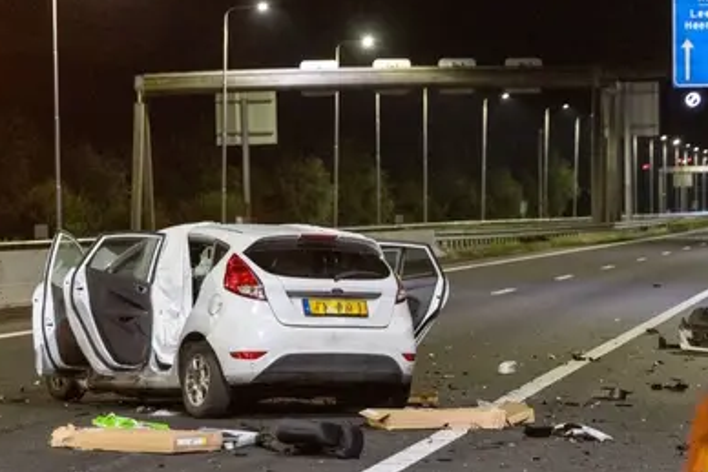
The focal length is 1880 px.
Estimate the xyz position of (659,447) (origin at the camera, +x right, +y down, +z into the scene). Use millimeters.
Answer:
(2037, 1411, 12501)

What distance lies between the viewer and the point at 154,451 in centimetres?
1196

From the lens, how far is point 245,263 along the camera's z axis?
13.9 meters

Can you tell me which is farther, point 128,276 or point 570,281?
point 570,281

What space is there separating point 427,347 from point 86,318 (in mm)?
7042

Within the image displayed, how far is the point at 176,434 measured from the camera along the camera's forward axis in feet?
39.0

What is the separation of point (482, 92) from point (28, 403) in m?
55.2

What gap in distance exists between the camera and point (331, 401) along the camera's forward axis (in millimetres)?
15193

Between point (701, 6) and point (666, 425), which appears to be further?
point (701, 6)

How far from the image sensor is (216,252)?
47.1 ft

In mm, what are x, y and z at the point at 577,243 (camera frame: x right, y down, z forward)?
(7840, 257, 65862)

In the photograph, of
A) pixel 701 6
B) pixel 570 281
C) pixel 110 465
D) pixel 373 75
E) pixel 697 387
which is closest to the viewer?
pixel 110 465

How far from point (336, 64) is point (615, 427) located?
51352mm

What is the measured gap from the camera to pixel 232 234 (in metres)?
14.3

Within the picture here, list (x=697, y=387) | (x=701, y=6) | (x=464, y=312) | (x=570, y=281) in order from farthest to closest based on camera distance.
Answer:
(x=701, y=6)
(x=570, y=281)
(x=464, y=312)
(x=697, y=387)

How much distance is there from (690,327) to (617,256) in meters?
32.3

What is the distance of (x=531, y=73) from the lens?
6500cm

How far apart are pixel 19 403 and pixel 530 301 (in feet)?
51.5

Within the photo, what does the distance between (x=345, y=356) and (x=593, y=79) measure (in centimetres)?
5041

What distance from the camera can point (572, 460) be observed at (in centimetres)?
1179

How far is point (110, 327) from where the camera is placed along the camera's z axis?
14325 mm

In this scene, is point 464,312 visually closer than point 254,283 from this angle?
No

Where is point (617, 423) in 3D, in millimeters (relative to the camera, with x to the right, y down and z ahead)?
(1948, 1388, 13853)
